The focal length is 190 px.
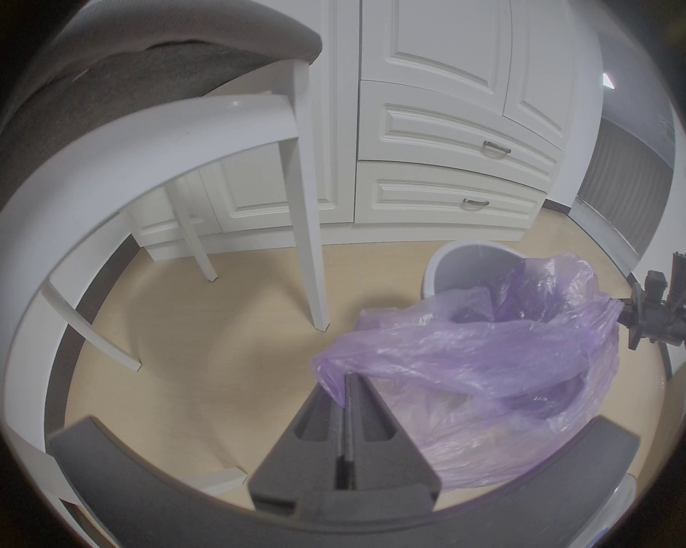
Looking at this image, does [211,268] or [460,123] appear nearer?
[460,123]

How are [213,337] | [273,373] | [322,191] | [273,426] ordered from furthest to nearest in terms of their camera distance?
1. [322,191]
2. [213,337]
3. [273,373]
4. [273,426]

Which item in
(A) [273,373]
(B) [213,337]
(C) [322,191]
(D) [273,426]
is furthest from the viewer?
(C) [322,191]

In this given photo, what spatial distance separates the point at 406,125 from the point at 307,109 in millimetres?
338

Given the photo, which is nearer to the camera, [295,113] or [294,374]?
[295,113]

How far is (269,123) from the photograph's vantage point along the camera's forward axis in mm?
106

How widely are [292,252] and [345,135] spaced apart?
0.36 m

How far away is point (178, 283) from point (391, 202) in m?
0.70

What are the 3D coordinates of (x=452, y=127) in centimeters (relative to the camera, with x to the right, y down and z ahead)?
(26.8, -36.1, 33.6)

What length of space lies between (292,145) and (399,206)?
42.5 cm

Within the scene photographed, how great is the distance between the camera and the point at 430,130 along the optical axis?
34.6 centimetres

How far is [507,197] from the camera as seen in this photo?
0.48 meters

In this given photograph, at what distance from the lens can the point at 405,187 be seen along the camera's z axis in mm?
462

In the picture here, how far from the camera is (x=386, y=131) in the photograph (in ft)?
1.15

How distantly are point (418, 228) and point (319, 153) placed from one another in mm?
379

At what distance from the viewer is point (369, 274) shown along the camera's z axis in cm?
50.8

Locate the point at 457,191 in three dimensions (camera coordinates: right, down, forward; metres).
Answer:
(0.342, -0.252, 0.472)

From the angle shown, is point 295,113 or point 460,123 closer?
point 295,113

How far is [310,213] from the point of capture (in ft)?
0.65

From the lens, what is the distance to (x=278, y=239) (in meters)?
0.56

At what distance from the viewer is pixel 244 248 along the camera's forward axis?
0.56 metres

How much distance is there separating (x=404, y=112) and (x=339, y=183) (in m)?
0.23

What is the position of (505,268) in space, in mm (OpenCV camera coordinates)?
(238, -9, 216)
